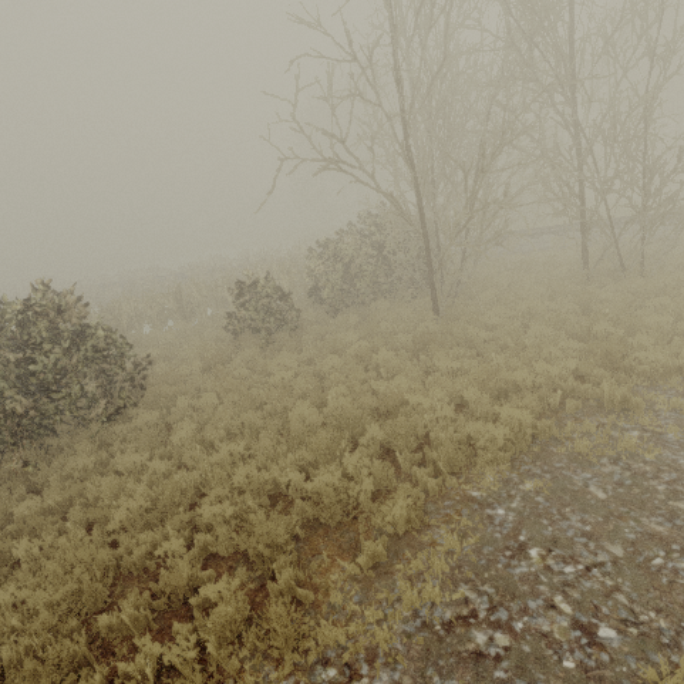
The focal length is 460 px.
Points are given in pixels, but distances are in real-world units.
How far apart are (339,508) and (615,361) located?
6.57m

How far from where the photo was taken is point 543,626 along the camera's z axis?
4.29m

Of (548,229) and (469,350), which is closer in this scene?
(469,350)

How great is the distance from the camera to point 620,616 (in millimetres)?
4270

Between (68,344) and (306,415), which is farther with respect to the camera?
(68,344)

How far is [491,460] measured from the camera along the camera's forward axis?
6769 millimetres

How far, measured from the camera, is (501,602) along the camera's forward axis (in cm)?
460

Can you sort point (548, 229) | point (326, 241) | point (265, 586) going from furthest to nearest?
1. point (548, 229)
2. point (326, 241)
3. point (265, 586)

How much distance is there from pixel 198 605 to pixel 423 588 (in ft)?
8.39

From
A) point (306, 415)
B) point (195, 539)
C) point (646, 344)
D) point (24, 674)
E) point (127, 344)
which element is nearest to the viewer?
point (24, 674)

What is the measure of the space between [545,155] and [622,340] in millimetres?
7109

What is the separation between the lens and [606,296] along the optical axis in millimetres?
12173

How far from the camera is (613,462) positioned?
640 centimetres

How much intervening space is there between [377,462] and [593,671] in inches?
130

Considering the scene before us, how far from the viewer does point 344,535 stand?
5882 mm

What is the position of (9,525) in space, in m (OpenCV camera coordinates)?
(-5.31, 2.93, 6.95)

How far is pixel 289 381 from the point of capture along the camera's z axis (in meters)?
10.8

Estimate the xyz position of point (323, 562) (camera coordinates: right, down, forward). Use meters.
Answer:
(-0.24, 2.72, 5.49)

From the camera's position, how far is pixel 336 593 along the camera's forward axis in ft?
16.0

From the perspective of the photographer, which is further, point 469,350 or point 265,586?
point 469,350

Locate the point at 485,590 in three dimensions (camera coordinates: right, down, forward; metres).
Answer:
(1.50, 2.63, 4.75)

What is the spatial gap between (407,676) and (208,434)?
5111 mm
